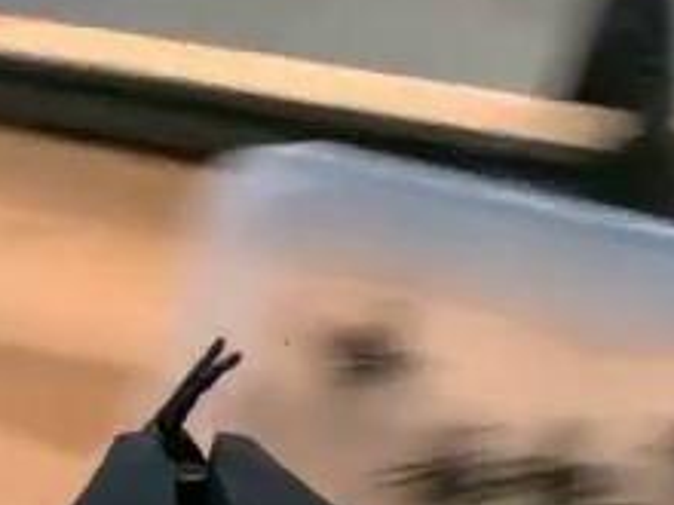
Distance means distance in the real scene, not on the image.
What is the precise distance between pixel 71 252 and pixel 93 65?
0.199 feet

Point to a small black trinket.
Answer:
[197,384]

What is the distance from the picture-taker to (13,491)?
277mm

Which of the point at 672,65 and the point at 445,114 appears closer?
the point at 672,65

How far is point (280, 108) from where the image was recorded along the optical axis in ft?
1.006

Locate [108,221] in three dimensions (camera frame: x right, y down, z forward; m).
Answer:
(-0.072, -0.010, 0.307)

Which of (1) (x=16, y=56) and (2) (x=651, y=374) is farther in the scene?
(1) (x=16, y=56)

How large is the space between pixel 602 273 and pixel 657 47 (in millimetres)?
60

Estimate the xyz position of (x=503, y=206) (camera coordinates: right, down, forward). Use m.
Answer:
(0.038, -0.011, 0.252)

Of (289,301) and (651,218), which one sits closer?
(651,218)

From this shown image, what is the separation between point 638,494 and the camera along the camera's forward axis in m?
0.274

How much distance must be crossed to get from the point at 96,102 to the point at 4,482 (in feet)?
0.404

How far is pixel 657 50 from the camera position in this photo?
278mm

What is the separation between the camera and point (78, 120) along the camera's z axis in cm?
31.4

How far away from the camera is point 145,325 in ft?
0.967

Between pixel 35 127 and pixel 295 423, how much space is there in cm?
13.1

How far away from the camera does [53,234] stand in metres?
0.306

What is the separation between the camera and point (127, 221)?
307 millimetres
